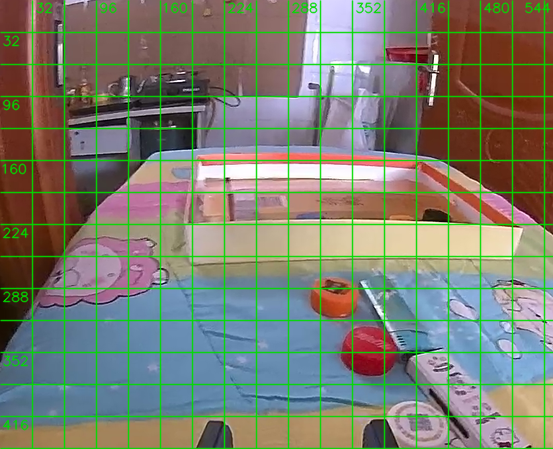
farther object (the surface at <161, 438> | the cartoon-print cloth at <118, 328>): the cartoon-print cloth at <118, 328>
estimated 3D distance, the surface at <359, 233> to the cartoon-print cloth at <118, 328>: 7.4 inches
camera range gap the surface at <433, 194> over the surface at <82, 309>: 9.3 inches
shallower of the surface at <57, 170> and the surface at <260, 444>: the surface at <260, 444>
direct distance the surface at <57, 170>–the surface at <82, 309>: 6.3 inches
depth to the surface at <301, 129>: 90.3 inches
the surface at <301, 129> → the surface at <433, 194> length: 74.3 inches
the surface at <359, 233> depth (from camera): 12.2 inches
